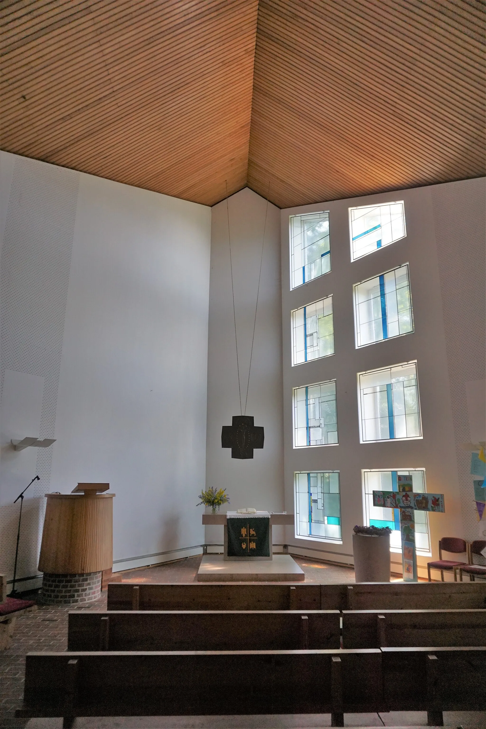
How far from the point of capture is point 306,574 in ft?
21.8

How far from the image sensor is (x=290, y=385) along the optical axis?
882 centimetres

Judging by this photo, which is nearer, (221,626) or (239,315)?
(221,626)

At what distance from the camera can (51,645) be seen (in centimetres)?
392

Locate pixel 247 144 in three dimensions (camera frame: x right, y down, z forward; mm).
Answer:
(83, -3956, 8430)

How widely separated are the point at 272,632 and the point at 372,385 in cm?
551

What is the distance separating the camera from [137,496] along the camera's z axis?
23.6 ft

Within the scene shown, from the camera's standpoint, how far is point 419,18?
4.99m

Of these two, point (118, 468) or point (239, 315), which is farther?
point (239, 315)

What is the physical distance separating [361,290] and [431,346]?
1.85 m

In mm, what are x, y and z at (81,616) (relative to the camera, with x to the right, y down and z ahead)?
(-843, 1322, 2457)

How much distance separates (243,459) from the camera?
8508mm

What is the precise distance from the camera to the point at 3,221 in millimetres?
6145

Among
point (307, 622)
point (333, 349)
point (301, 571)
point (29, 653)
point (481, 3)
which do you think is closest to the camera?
point (29, 653)

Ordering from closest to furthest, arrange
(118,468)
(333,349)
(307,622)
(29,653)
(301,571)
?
(29,653), (307,622), (301,571), (118,468), (333,349)

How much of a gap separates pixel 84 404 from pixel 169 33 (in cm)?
489

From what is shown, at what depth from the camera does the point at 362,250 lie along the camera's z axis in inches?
318

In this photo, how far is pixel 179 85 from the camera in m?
6.41

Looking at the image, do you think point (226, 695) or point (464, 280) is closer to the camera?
point (226, 695)

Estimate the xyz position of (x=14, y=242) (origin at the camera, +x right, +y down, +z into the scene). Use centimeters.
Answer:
(-303, -162, 624)

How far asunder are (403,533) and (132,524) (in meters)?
3.87

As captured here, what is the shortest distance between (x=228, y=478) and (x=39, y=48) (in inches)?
266

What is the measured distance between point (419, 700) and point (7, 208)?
6710mm
